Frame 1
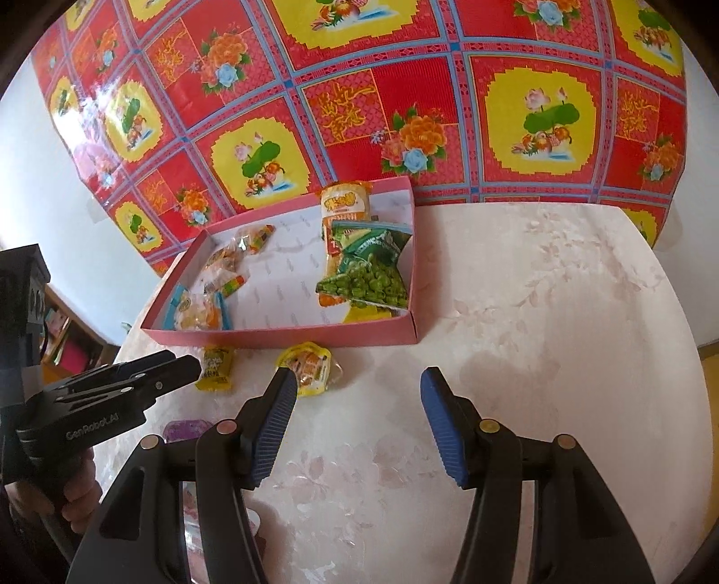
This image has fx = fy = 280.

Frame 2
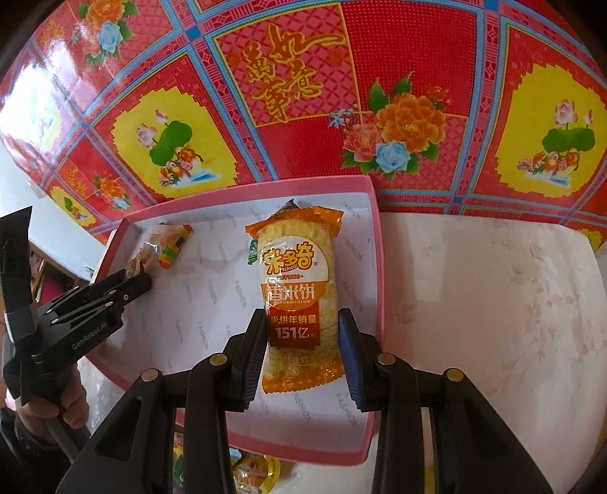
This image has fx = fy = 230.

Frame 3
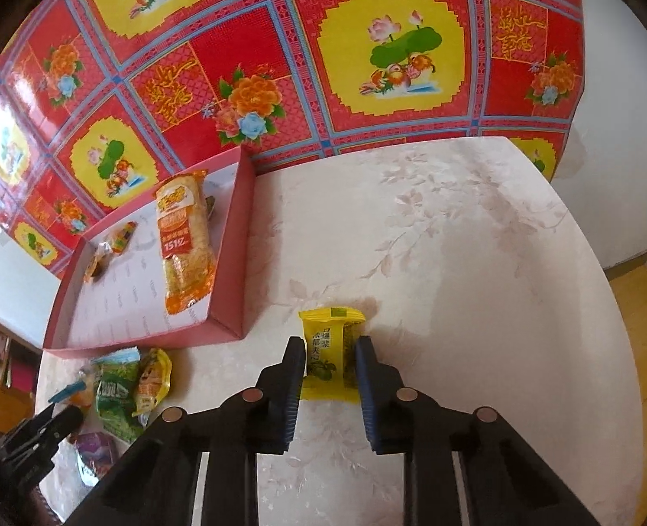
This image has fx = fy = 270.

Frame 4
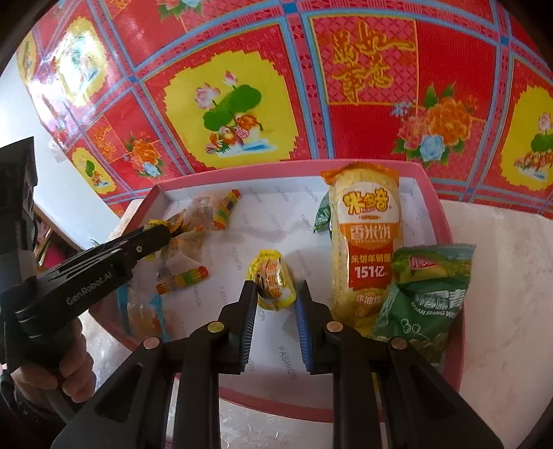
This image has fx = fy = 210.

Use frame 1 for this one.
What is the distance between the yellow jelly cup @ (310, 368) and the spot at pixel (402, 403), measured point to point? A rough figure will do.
6 cm.

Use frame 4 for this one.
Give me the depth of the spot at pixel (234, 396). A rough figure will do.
8 cm.

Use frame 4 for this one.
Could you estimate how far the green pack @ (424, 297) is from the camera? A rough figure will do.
7 cm.

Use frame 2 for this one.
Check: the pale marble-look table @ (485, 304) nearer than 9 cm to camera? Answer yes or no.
No.

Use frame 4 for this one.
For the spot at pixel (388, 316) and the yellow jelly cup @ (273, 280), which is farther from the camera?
The yellow jelly cup @ (273, 280).

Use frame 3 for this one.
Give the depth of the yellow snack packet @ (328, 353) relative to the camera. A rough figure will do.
12 cm.

